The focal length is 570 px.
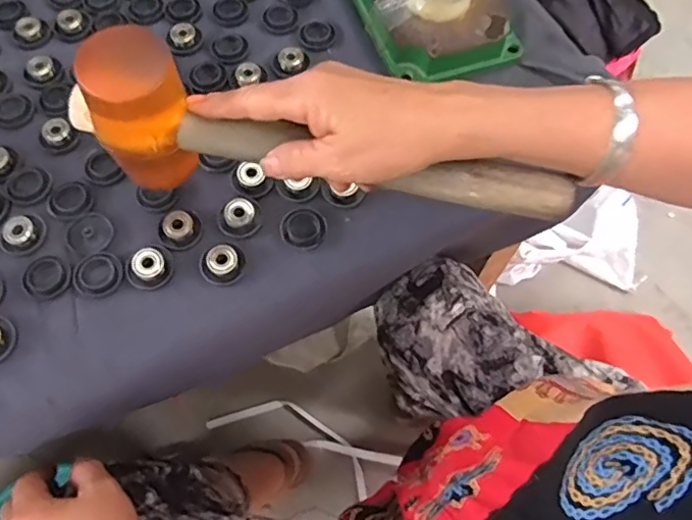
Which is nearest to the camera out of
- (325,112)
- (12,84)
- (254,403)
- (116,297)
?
(325,112)

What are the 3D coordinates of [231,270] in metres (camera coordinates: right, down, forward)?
(-0.082, 0.008, 0.407)

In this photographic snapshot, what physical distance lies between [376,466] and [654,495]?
0.613 meters

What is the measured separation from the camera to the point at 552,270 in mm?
956

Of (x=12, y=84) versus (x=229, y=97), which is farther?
(x=12, y=84)

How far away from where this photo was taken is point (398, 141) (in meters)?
0.296

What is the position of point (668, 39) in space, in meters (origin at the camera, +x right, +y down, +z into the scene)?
(0.664, -0.457, 1.194)

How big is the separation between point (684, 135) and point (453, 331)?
0.770 feet

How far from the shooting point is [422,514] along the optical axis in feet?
1.345

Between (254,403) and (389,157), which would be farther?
(254,403)

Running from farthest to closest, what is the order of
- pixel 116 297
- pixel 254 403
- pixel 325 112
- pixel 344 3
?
pixel 254 403, pixel 344 3, pixel 116 297, pixel 325 112

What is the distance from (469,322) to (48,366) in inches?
12.66

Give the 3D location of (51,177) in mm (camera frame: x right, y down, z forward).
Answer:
(-229, -64, 429)

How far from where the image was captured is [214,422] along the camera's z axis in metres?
0.829

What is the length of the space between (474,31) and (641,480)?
1.180 ft

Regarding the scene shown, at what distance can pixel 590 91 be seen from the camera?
12.20 inches

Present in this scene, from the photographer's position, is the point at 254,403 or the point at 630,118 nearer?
the point at 630,118

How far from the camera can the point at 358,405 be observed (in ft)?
2.795

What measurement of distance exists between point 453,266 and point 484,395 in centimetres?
11.4

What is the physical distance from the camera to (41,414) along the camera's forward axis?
0.374 metres

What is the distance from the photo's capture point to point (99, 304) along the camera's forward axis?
0.397 metres

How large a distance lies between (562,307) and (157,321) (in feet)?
2.338

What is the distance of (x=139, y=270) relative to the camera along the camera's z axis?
39.4 centimetres
